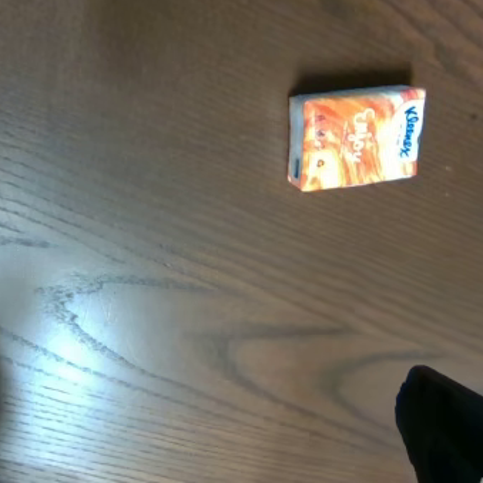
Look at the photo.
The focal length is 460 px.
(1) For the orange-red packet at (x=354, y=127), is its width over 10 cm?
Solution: no
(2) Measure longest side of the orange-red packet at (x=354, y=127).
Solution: 7.6 cm
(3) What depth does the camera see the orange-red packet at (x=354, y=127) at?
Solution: 25.7 cm
